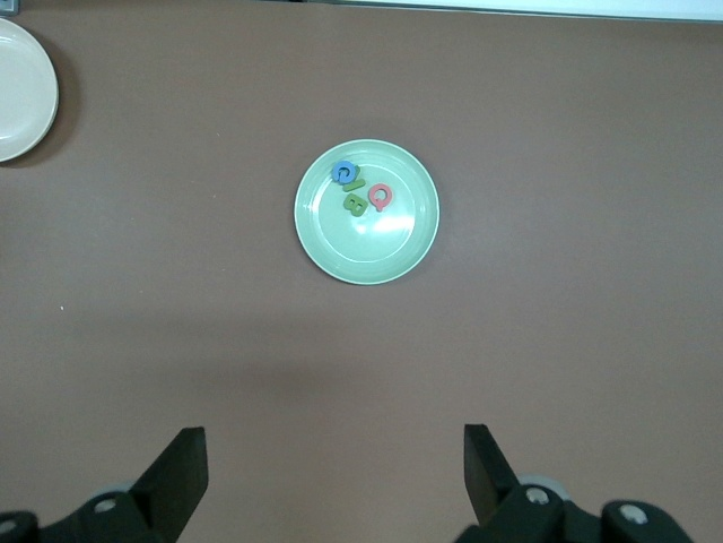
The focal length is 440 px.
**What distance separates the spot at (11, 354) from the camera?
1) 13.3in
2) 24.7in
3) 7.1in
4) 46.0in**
2)

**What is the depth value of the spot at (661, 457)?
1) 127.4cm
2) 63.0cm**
2)

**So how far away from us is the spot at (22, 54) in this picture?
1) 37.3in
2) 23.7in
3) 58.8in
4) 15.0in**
2)

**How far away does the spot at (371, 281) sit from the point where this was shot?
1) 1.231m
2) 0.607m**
2)

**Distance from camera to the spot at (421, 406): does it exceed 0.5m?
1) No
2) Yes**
2)

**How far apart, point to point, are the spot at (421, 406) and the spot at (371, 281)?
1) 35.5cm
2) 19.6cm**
2)

